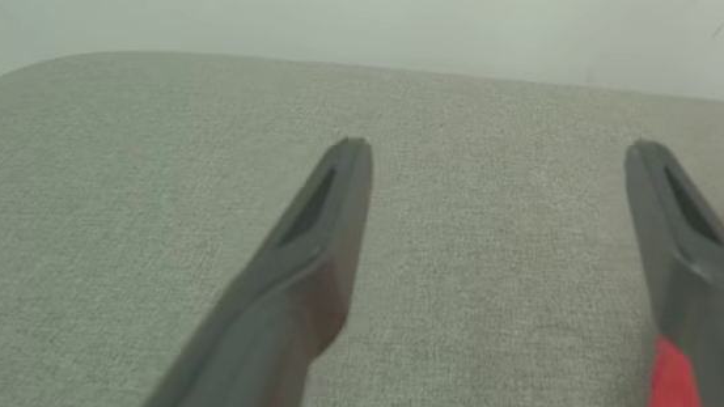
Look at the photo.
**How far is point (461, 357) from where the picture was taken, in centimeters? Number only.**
24.3

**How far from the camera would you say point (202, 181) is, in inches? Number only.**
13.4

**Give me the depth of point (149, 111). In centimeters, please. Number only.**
40.8

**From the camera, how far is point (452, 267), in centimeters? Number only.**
27.8

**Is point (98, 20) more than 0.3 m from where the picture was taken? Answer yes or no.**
Yes.

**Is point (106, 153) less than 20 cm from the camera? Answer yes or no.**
No.

